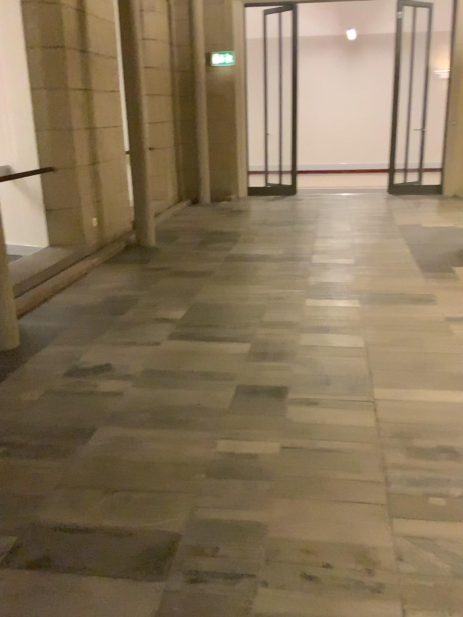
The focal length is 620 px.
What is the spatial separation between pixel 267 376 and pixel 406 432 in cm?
92

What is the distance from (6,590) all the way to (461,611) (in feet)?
4.69

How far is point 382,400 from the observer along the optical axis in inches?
130

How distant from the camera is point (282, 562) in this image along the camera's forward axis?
7.00ft

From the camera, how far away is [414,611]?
1.90 metres

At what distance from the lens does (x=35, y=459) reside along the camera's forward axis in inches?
110

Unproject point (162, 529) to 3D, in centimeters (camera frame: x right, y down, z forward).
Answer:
(-26, 82, 232)

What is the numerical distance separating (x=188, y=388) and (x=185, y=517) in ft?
3.79

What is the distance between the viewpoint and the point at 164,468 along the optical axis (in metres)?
2.72

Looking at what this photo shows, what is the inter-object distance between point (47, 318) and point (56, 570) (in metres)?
2.83

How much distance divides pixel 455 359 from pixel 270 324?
4.27 feet

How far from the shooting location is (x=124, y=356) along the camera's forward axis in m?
3.96

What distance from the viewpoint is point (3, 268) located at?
415cm

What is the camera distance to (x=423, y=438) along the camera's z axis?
2.91m

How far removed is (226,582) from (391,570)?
55cm

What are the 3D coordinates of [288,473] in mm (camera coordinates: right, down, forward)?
(243, 705, 2659)

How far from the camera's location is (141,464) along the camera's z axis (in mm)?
2746

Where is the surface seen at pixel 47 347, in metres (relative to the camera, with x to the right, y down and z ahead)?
(-1.20, 0.26, 4.13)
